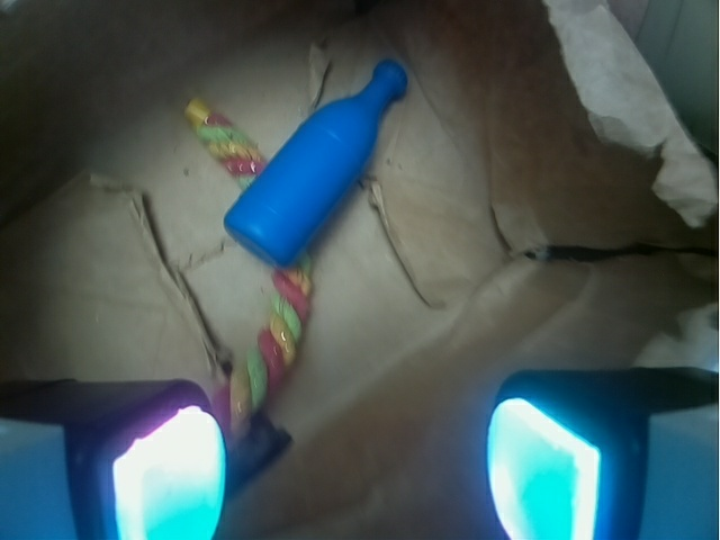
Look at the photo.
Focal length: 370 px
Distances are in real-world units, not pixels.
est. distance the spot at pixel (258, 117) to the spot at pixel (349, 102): 4.6 cm
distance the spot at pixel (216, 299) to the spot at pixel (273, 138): 7.8 cm
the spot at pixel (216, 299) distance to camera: 16.9 cm
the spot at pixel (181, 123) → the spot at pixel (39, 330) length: 11.6 cm
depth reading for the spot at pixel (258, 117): 16.8 cm
